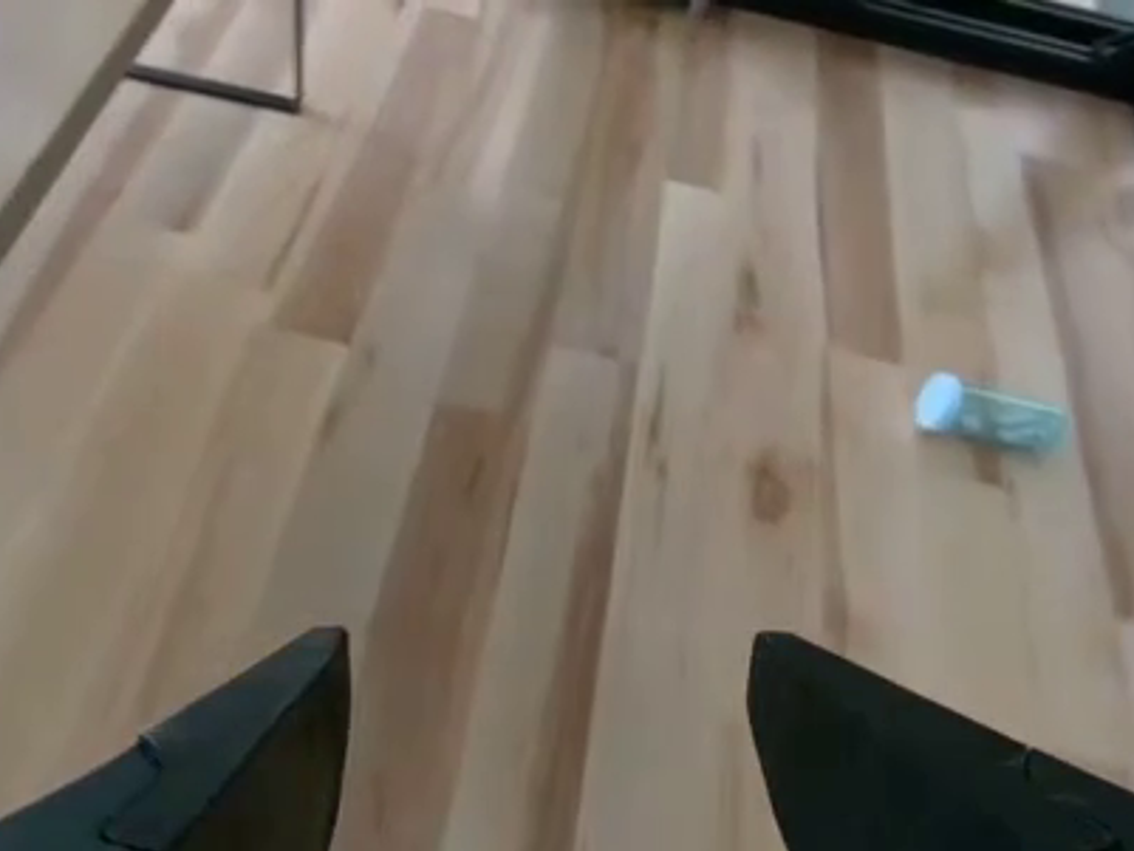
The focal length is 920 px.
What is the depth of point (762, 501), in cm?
40.1
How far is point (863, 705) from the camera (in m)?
0.084
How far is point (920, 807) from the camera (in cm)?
7.2
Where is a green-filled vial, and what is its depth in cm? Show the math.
Position in the image: (971, 411)
Edge pixels: (917, 398), (1067, 428)
Apparent size = √((1067 - 917)² + (428 - 398)²) = 153 px
Real size ≈ 7.3 cm
Depth = focal length × real size / apparent size = 920 × 7.3 / 153 = 43.9 cm
